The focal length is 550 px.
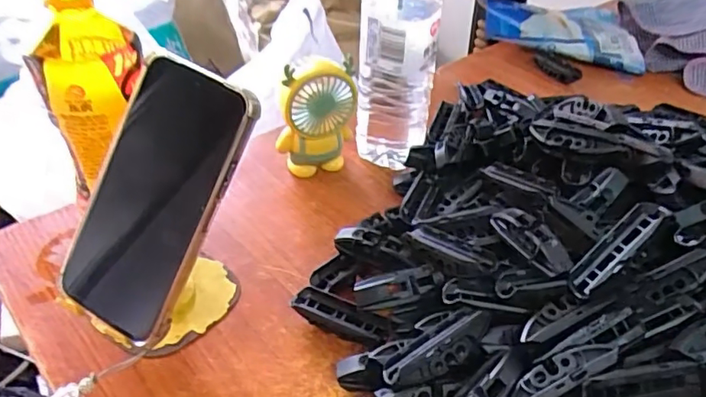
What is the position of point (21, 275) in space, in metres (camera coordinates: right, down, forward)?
(-0.240, 0.056, 0.423)

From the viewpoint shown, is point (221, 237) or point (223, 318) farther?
point (221, 237)

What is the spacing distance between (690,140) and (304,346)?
32.6 cm

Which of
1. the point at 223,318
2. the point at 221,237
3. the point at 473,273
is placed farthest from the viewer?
the point at 221,237

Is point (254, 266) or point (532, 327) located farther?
point (254, 266)

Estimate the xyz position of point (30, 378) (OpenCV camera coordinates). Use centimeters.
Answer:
(-40.0, 22.6, 72.1)

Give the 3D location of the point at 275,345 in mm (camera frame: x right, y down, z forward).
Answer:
(-52, 102, 384)

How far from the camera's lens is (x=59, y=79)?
36.8 centimetres

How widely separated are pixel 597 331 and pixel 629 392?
0.038m

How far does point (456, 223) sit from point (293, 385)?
164mm

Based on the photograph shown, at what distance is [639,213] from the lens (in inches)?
12.96

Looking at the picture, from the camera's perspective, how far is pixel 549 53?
28.98 inches

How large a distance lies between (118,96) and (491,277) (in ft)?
0.897

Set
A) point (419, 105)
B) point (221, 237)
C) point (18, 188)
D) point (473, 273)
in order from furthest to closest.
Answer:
1. point (18, 188)
2. point (419, 105)
3. point (221, 237)
4. point (473, 273)

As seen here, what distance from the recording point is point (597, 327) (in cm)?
30.8

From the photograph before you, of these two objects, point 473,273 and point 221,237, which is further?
point 221,237

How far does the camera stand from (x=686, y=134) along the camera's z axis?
0.404 m

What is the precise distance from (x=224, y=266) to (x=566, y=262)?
0.251 m

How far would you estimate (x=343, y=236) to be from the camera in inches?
16.43

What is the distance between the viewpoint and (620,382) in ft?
0.918

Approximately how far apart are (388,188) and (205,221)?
0.702ft

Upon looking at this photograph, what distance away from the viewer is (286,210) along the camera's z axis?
49.2 centimetres

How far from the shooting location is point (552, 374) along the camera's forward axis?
296 mm
